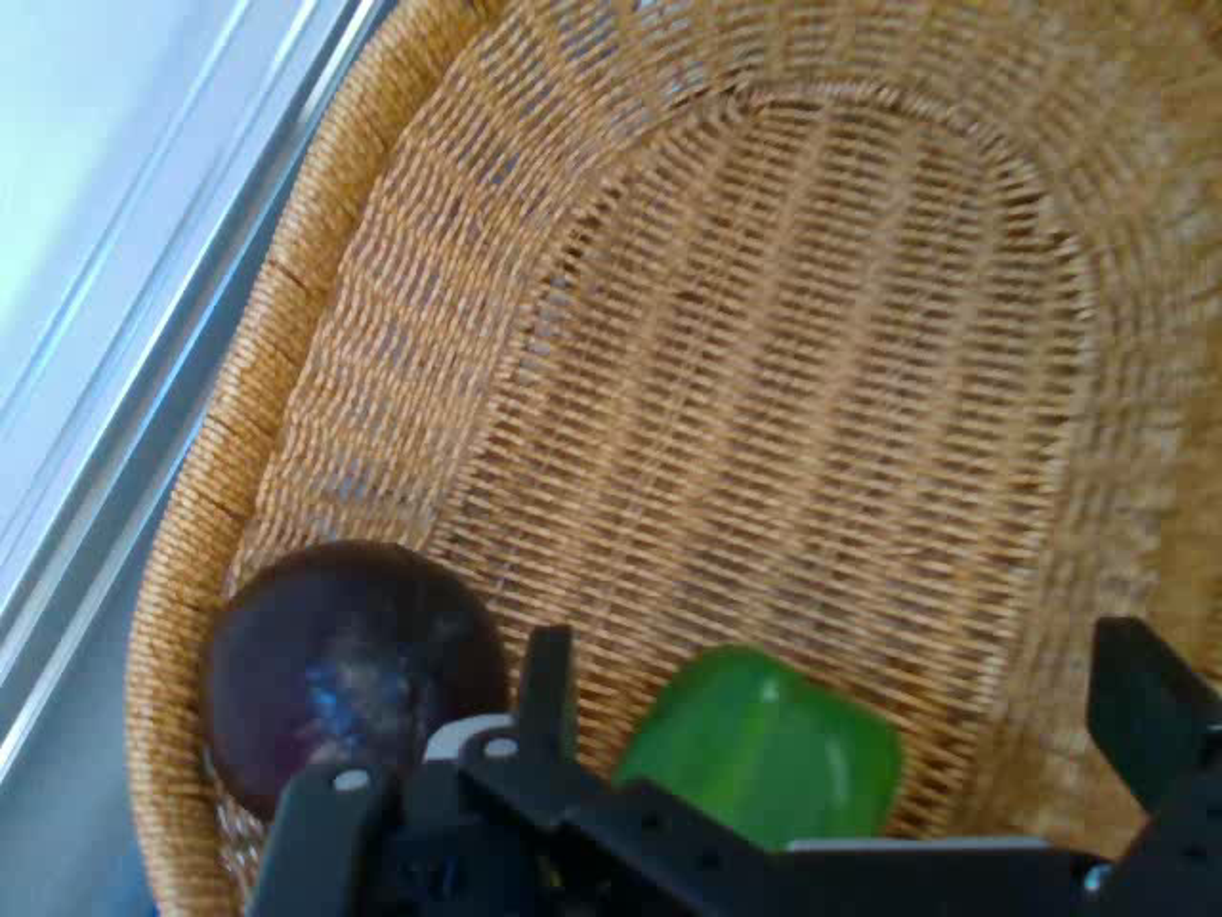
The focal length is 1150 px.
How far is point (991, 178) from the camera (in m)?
0.339
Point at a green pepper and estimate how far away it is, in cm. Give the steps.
Pixel: (764, 747)
Opposite edges: (655, 702), (892, 806)
Span in the image = √((892 - 655)² + (806 - 702)²) = 259 px
True span ≈ 5.9 cm
Distance from the camera = focal length · true span / span in the image = 1150 · 5.9 / 259 = 26.2 cm
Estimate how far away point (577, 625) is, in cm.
34.4
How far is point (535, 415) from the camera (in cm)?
36.4
